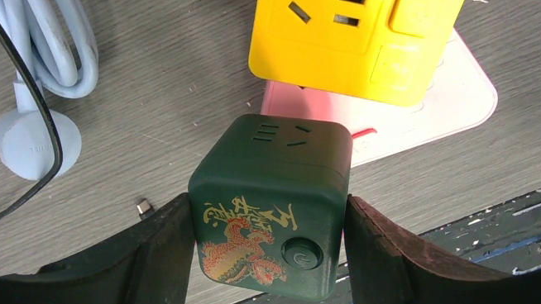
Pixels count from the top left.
The width of the dark green cube plug is 0.053 meters.
The dark green cube plug sits 0.121 meters from the camera.
